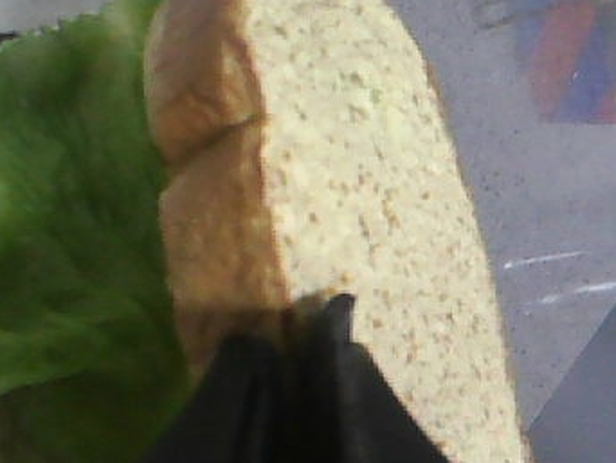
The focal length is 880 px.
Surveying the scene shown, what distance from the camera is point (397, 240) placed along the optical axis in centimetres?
15.4

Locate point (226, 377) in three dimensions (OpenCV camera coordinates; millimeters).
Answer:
(-10, 18, 107)

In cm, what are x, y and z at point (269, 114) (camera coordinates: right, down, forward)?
(-0.5, -1.6, 12.3)

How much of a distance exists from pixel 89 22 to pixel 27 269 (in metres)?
0.053

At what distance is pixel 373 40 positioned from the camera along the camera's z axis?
163 mm

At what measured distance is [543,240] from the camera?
1.580 ft

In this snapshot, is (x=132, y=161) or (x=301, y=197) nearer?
(x=301, y=197)

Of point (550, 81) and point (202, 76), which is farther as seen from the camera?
point (550, 81)

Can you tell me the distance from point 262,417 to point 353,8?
3.32 inches

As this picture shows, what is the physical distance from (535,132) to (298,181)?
0.404 metres

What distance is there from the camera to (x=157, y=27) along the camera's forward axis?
13.5cm

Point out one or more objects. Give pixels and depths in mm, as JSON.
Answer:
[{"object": "lettuce", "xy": [47, 226], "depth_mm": 160}, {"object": "held bread", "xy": [337, 154], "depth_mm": 140}]

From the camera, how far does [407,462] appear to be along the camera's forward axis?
89 mm

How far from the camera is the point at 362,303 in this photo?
0.136m

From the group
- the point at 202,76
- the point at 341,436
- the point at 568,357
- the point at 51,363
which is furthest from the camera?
the point at 568,357

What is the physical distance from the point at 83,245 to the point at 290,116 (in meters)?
0.052

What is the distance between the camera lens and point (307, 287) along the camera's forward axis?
0.402 feet

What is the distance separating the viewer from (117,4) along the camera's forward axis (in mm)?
181
